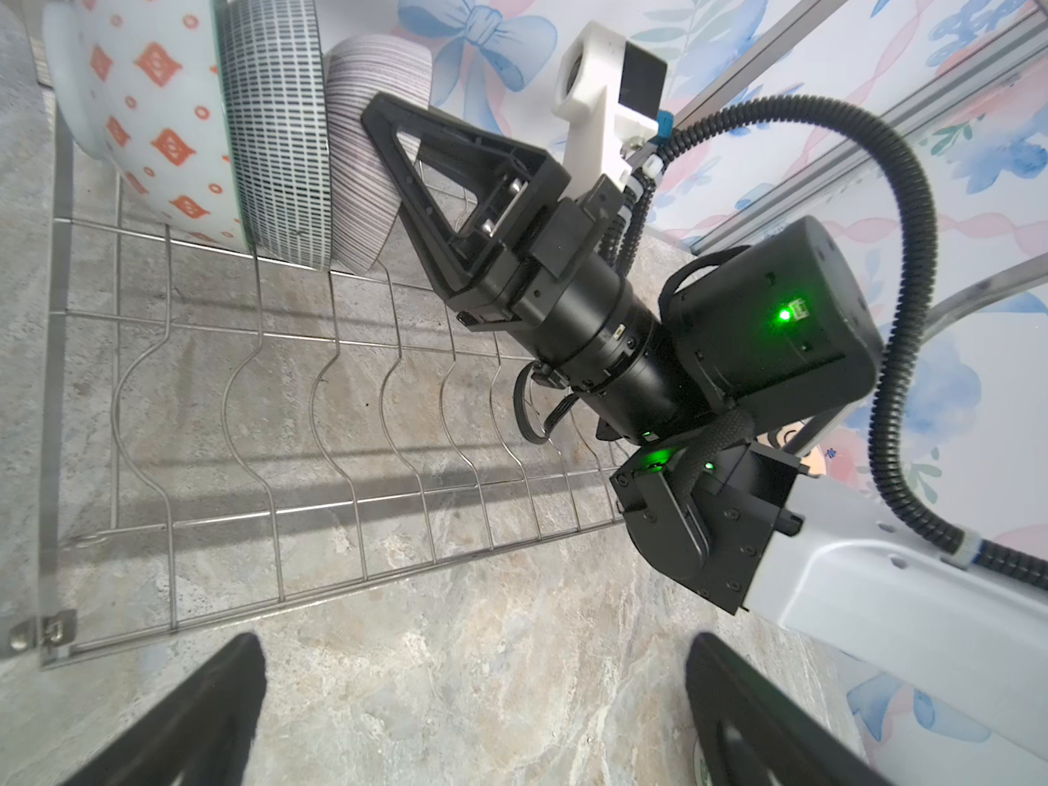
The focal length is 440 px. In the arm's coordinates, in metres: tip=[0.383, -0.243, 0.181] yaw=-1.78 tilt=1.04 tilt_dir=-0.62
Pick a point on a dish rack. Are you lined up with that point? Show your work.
Dish rack: at (191, 533)
Spot straight below the gripper: (288, 643)
Offset right in the picture ~ -0.053 m
Offset up in the picture ~ 0.046 m
Picture right, in the arm's axes = (cos(yaw), sin(yaw)) = (cos(-1.78), sin(-1.78)) = (-0.208, -0.978)
Picture up, in the arm's axes = (-sin(yaw), cos(yaw)) = (0.978, -0.208)
Move = offset right * picture right + offset up * picture up = -0.053 * (-0.208, -0.978) + 0.046 * (0.978, -0.208) = (0.056, 0.042) m
Goal = tip + move = (0.383, -0.243) + (0.056, 0.042) = (0.439, -0.201) m
Length of the move = sqrt(0.056**2 + 0.042**2) = 0.070 m
Lined up (within 0.02 m)? 0.070 >= 0.02, so no
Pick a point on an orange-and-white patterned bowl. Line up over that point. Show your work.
Orange-and-white patterned bowl: at (134, 61)
Spot straight below the gripper: (288, 643)
Offset right in the picture ~ -0.104 m
Offset up in the picture ~ 0.164 m
Picture right, in the arm's axes = (cos(yaw), sin(yaw)) = (cos(-1.78), sin(-1.78)) = (-0.208, -0.978)
Picture up, in the arm's axes = (-sin(yaw), cos(yaw)) = (0.978, -0.208)
Move = offset right * picture right + offset up * picture up = -0.104 * (-0.208, -0.978) + 0.164 * (0.978, -0.208) = (0.182, 0.068) m
Goal = tip + move = (0.383, -0.243) + (0.182, 0.068) = (0.565, -0.175) m
Length of the move = sqrt(0.182**2 + 0.068**2) = 0.194 m
Lined up before the move (within 0.02 m)? 0.194 >= 0.02, so no
